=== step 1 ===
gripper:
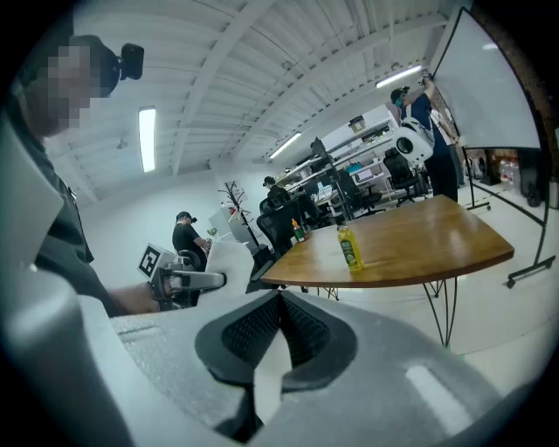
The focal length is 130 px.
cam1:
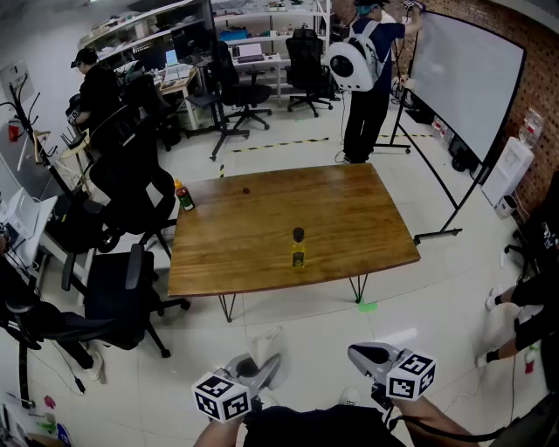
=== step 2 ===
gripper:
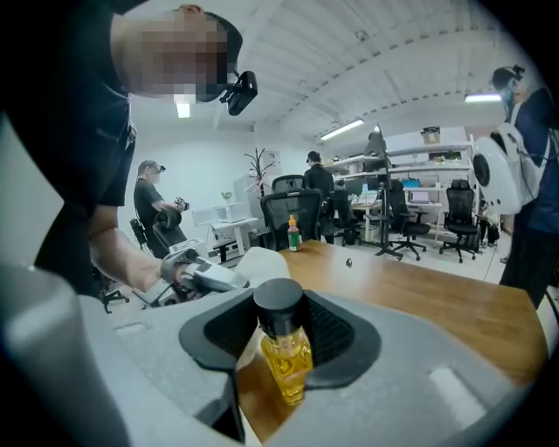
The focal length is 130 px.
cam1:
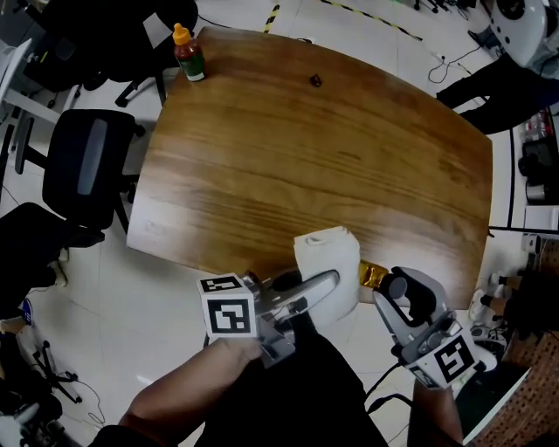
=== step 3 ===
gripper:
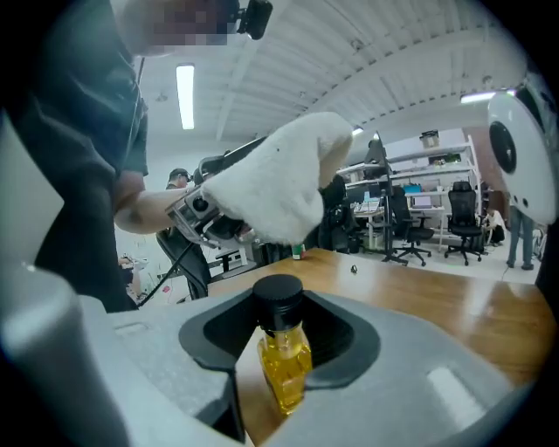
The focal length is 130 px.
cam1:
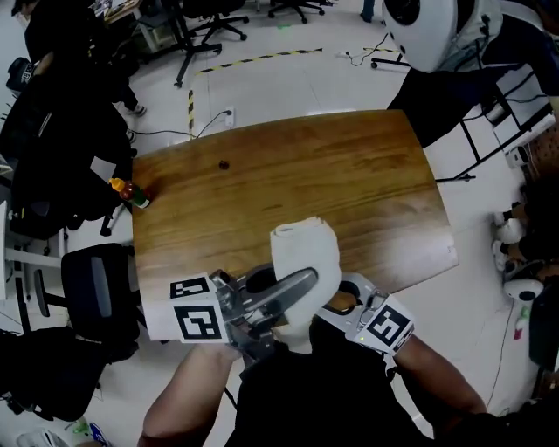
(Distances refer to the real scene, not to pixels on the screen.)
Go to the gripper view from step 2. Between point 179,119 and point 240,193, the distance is 2.03 meters.
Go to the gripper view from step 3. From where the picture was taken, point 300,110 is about 2.07 meters away.
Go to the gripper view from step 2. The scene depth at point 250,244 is 2.32 meters.
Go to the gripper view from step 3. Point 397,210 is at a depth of 1.66 meters.
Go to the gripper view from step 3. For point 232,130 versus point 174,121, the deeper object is point 232,130.
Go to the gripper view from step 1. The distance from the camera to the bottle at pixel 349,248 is 0.37 meters.
